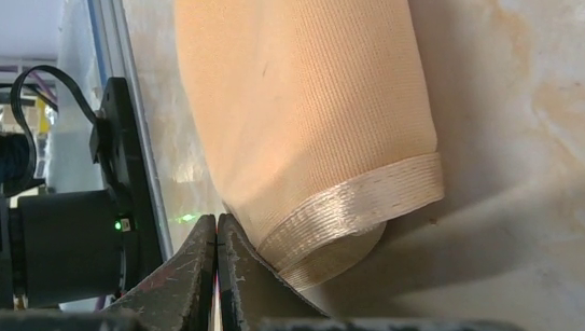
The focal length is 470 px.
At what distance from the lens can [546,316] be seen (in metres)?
0.079

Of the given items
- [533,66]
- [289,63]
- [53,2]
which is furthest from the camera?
[53,2]

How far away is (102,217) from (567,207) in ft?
0.739

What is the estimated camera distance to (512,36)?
8.0 cm

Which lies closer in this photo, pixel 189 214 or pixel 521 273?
pixel 521 273

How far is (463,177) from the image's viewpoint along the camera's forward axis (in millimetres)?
90

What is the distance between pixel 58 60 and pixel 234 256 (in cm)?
51.6

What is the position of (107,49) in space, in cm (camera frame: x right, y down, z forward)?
(-13.5, -8.5, 32.2)

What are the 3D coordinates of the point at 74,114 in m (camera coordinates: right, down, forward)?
(-0.219, -0.051, 0.444)

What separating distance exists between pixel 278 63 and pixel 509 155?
0.050 meters

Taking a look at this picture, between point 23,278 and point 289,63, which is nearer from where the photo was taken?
point 289,63

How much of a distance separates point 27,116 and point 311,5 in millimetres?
628

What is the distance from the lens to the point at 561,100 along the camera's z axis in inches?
2.94

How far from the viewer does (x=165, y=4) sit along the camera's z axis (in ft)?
0.715

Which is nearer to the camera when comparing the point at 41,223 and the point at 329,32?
the point at 329,32

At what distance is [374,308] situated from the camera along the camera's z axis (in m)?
0.112

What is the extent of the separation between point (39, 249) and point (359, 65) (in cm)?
20.3

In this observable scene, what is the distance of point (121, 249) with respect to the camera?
246 mm

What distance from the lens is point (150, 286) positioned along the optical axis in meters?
0.086

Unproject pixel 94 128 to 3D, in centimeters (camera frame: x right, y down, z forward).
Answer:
(-12.7, -2.3, 28.3)

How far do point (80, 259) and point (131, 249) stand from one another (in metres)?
0.027

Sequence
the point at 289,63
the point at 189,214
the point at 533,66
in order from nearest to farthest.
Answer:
the point at 533,66 → the point at 289,63 → the point at 189,214

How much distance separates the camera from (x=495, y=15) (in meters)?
0.082
